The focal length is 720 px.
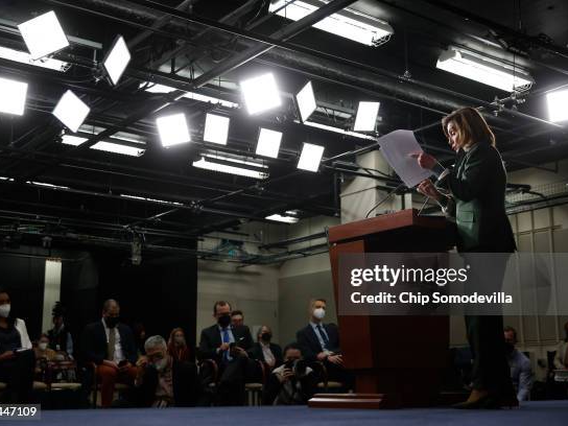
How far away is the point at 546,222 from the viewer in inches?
417

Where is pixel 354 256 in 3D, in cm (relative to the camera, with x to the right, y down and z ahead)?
(24, 15, 243)

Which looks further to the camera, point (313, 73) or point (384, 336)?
point (313, 73)

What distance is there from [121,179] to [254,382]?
498 cm

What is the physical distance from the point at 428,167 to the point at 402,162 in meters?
0.09

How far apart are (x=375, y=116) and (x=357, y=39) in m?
1.06

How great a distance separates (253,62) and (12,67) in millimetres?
2202

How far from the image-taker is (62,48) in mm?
5348

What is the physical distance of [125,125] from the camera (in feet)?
25.7

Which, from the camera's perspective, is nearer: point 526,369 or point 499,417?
point 499,417

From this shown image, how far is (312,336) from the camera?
6.58m

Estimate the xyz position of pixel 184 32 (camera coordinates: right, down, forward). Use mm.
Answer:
(-822, -1484, 5950)

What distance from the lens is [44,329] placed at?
13988 millimetres

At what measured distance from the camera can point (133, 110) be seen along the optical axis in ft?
27.0

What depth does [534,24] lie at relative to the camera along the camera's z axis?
6.75m

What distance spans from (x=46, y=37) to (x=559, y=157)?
751 cm

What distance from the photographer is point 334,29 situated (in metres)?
6.37

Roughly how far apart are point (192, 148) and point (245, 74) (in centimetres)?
207

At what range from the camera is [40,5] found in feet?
20.7

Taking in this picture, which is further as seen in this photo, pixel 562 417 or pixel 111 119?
pixel 111 119

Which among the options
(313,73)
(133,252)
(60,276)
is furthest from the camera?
(60,276)

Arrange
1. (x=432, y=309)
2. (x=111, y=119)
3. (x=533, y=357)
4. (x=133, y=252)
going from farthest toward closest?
(x=133, y=252) → (x=533, y=357) → (x=111, y=119) → (x=432, y=309)

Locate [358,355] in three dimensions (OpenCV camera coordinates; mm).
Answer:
(251, 480, 2433)
